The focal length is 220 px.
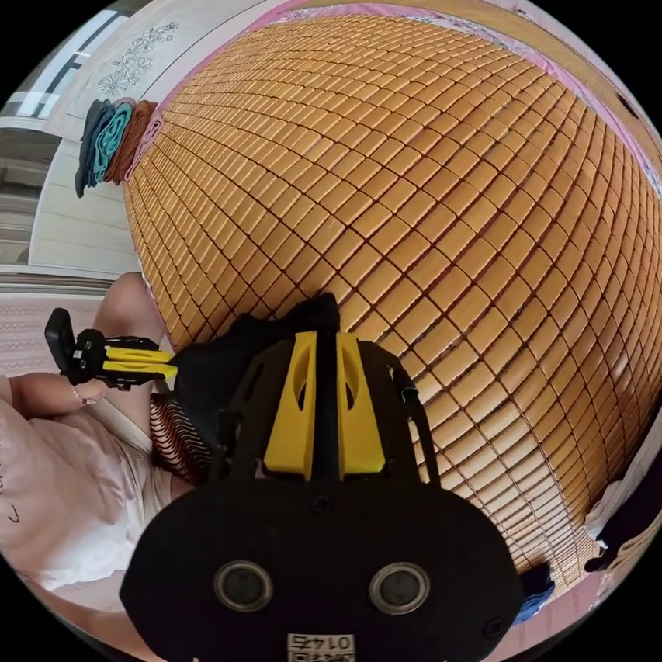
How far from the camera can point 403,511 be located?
4.1 cm

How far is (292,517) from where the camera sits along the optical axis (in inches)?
1.58

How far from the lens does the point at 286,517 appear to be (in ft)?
0.131

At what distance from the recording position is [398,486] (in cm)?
4.7

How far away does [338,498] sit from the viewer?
44 mm
